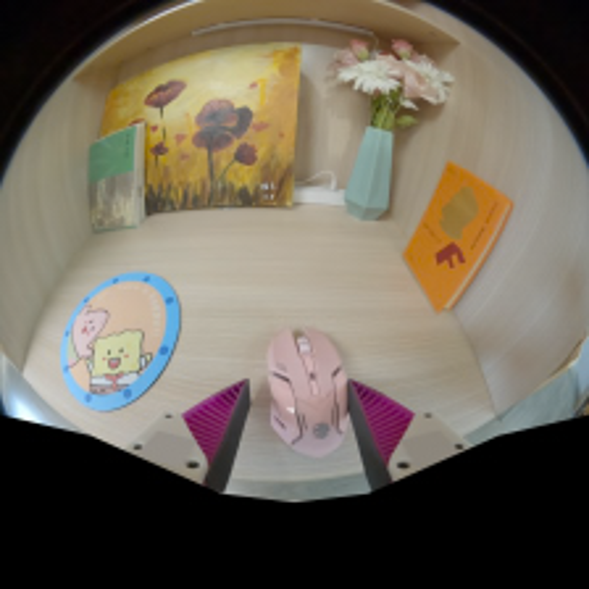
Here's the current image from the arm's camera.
z offset pixel column 243, row 308 from pixel column 272, row 374: 3.3 inches.
farther item, pixel column 177, row 356 vs pixel column 177, row 174: Pixel column 177, row 174.
3D dist pixel column 177, row 356 to pixel column 243, row 308: 3.7 inches.
depth of pixel column 130, row 311: 9.5 inches.
pixel column 285, row 285 depth: 11.7 inches.
distance camera to pixel column 117, row 269: 11.7 inches.
